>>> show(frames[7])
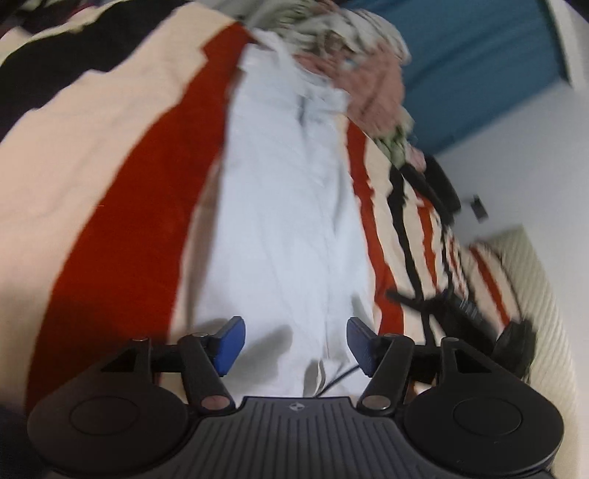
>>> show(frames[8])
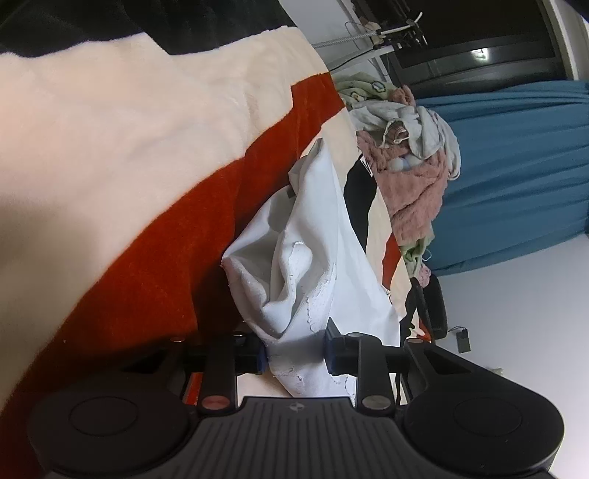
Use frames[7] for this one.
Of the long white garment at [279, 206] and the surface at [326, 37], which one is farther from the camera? surface at [326, 37]
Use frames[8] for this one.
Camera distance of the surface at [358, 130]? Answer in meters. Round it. 1.14
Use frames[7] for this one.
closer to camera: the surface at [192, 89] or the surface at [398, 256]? surface at [192, 89]
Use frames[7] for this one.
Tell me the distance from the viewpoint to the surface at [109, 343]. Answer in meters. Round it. 0.14
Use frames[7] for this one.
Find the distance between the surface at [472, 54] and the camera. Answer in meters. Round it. 1.24
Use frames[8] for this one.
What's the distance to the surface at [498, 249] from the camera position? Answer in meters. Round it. 1.86
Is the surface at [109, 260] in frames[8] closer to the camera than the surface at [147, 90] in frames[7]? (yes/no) Yes
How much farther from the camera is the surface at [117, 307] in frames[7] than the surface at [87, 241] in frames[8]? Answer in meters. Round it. 0.07
